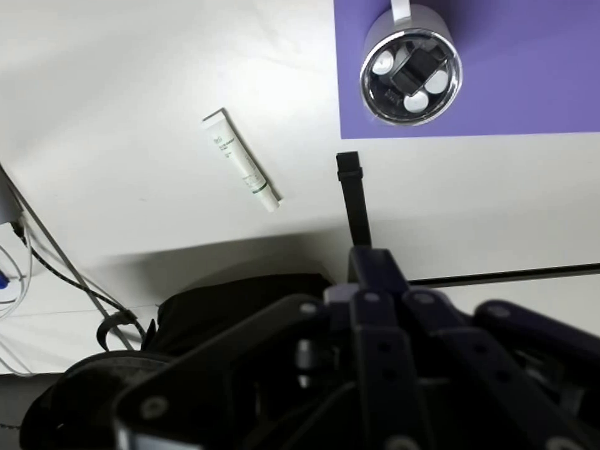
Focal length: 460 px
(1) Compared with the white tube near [240, 155], is the point at [570, 89] farther from the camera? (Y/N)
Solution: N.
(2) Compared with the point at [255, 274], is the point at [283, 26] farther from the camera? (Y/N)
Solution: N.
(3) Compared with the point at [332, 269], is the point at [135, 308] farther from the camera? (Y/N)
Solution: Y.
(4) What's the length of the vector from the point at [570, 89] to the point at [324, 263]? A rough figure will do.
Solution: The estimated distance from the point at [324, 263] to the point at [570, 89] is 37 centimeters.
(5) please estimate depth for the point at [324, 263]
A rough figure will do.
Solution: The point at [324, 263] is at a depth of 67 centimeters.
(6) Compute the depth of the point at [214, 309] in camera coordinates. A rough figure will do.
Solution: The point at [214, 309] is at a depth of 65 centimeters.
(7) What distance is there between the white tube near [240, 155] and the point at [255, 274]? A rough figure will do.
Solution: The straight-line distance between the white tube near [240, 155] and the point at [255, 274] is 22 centimeters.
